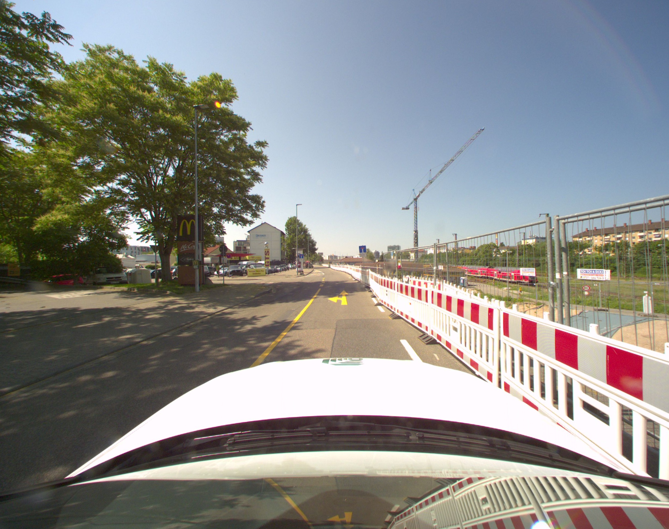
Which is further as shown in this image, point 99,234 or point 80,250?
point 99,234

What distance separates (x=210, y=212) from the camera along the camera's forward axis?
17.5 m

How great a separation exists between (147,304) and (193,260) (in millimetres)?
5920

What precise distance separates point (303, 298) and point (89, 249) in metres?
17.4

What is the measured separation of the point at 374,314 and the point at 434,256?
2566mm

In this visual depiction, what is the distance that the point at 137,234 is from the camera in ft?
48.2

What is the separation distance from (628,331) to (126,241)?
35098 mm

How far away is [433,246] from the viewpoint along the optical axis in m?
6.06

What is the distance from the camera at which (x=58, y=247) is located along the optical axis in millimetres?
16476

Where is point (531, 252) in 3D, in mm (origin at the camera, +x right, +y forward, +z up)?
(2162, 2823, 121)

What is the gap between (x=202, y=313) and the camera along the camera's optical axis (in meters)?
8.56

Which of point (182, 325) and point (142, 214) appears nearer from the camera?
point (182, 325)

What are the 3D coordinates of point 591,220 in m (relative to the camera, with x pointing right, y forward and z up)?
(2.20, 2.17, 0.36)

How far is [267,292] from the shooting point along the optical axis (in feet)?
49.3

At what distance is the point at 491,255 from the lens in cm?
361

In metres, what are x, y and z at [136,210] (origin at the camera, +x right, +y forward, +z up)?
(-11.09, 13.72, 2.81)

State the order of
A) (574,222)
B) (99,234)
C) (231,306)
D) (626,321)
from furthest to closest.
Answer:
(99,234) → (626,321) → (231,306) → (574,222)

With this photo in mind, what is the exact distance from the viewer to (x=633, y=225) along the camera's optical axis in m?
2.06

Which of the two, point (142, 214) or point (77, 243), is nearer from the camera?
point (142, 214)

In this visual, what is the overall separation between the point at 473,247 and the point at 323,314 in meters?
4.92

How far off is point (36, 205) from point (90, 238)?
6.99 meters

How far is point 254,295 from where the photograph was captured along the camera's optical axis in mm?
13123

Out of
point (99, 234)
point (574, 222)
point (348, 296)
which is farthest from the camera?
point (99, 234)
